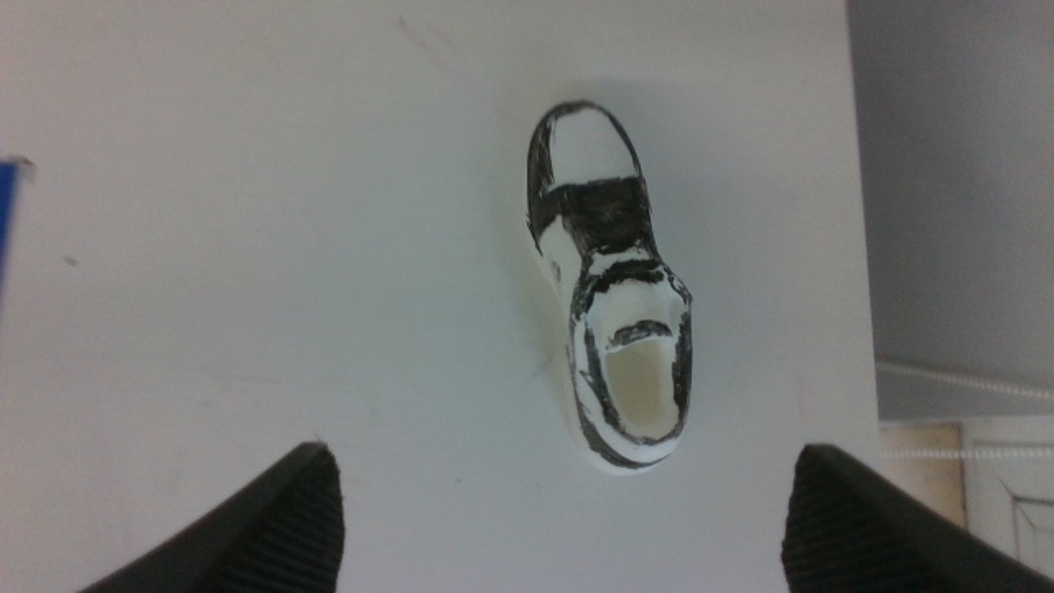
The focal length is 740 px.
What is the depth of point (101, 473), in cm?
31.5
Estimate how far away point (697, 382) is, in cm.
34.0
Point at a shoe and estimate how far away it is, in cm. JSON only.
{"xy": [610, 287], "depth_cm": 27.8}
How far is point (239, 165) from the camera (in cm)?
34.4
